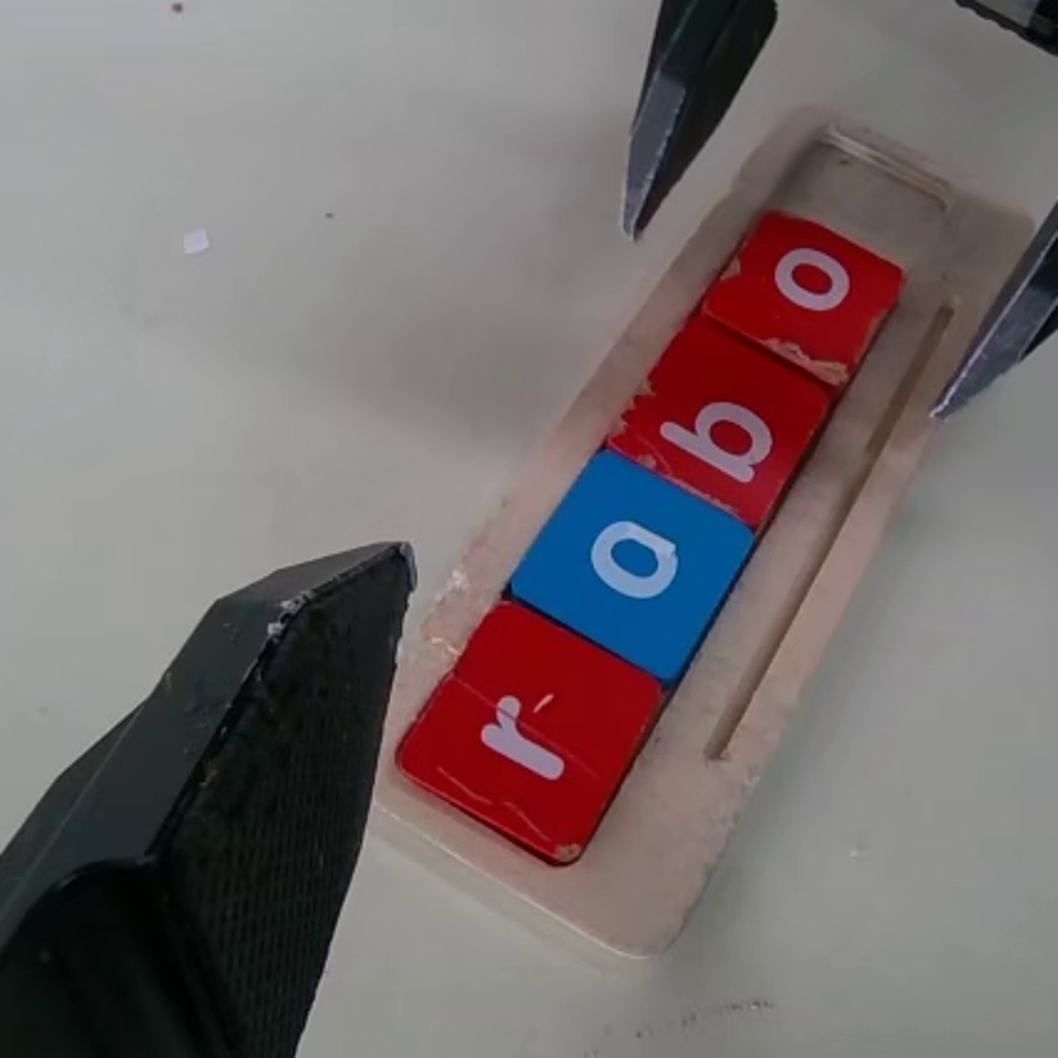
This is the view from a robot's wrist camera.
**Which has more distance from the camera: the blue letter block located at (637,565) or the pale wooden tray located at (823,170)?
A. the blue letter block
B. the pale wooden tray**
B

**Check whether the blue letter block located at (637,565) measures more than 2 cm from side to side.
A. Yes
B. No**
A

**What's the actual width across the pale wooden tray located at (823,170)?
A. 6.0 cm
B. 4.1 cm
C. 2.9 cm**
A

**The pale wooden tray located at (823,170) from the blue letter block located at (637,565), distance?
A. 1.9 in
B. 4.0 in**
B

